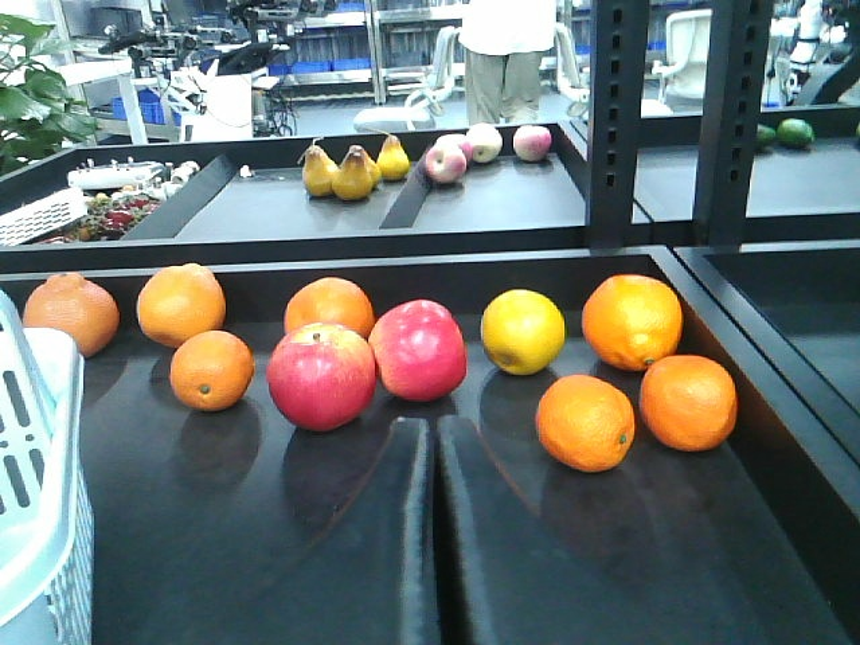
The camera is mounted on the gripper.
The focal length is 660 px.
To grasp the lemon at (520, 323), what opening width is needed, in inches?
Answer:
That'd be about 3.2 inches.
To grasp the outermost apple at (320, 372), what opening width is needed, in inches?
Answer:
That'd be about 3.8 inches.
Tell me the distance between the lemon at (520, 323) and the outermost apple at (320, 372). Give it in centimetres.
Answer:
19.9 centimetres or so.
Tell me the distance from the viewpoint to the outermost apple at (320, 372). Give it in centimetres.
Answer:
I'd say 56.8 centimetres.
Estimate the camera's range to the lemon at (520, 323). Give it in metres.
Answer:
I'd estimate 0.640 metres.
